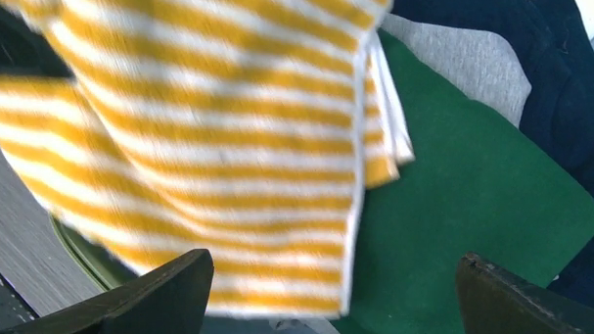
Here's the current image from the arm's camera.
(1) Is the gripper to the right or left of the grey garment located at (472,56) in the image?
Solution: left
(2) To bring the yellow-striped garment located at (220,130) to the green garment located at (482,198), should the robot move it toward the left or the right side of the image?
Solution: right
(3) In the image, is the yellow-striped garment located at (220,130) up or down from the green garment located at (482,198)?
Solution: up
